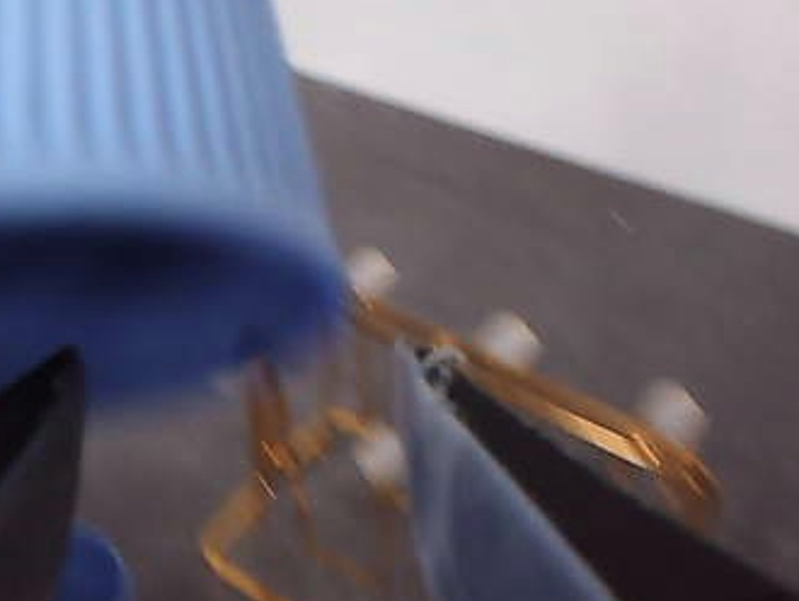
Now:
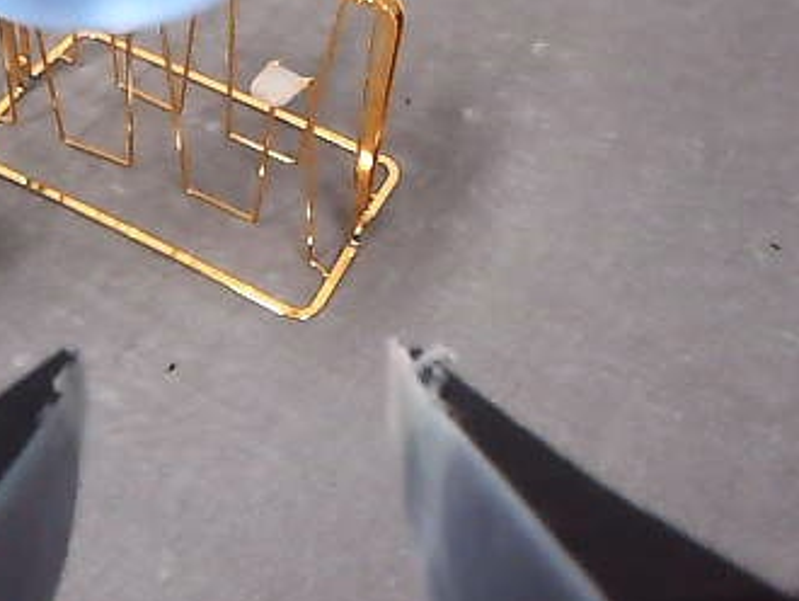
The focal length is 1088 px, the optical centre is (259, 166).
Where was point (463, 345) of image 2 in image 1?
out of view
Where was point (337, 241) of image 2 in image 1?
out of view
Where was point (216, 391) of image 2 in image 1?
out of view
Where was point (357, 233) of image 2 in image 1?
out of view
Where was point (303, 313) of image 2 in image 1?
out of view
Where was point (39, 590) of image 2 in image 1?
on the gripper
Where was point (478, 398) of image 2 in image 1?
on the gripper
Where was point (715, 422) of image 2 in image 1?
out of view
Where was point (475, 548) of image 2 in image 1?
on the gripper
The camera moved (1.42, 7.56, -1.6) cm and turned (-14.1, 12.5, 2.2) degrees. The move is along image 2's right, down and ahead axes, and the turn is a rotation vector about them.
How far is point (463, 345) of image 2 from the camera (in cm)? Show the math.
Match in image 1: out of view, so can't triangulate
Depth ≈ 55.6 cm
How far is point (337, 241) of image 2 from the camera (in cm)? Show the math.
Match in image 1: out of view, so can't triangulate
Depth ≈ 59.4 cm
